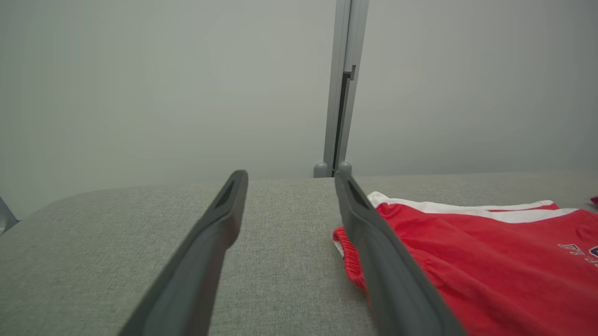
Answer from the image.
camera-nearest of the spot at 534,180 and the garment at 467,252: the garment at 467,252
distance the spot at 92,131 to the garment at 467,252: 791 millimetres
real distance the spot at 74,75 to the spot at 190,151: 307 millimetres
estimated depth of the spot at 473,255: 177 millimetres
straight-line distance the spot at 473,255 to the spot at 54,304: 357 millimetres
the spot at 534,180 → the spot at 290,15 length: 547 millimetres
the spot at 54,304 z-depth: 184 millimetres
